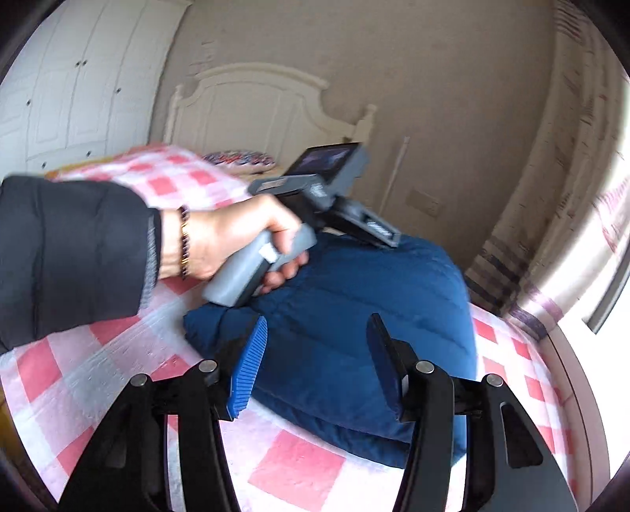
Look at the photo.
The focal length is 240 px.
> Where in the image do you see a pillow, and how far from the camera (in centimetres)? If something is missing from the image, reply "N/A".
(240, 160), 95.0 centimetres
